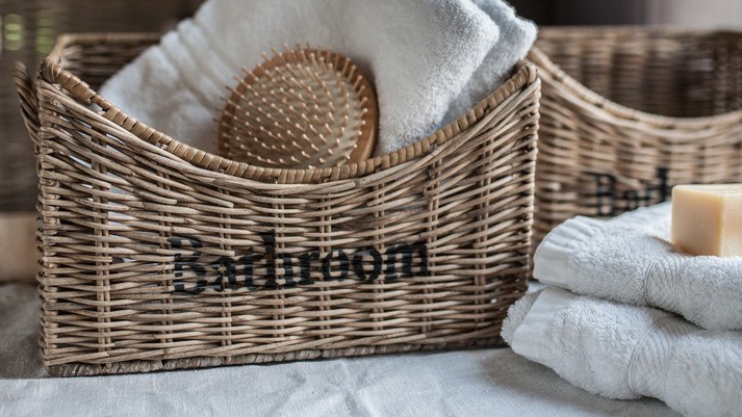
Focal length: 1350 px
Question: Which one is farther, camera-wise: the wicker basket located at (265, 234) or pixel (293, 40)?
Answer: The farther one is pixel (293, 40).

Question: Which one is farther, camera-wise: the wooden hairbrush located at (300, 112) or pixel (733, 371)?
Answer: The farther one is the wooden hairbrush located at (300, 112).

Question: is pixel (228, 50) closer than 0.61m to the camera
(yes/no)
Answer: no

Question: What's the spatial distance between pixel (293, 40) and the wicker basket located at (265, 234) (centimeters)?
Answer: Straight line: 15.5cm.

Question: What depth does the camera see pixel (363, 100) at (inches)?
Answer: I'd estimate 29.8in.

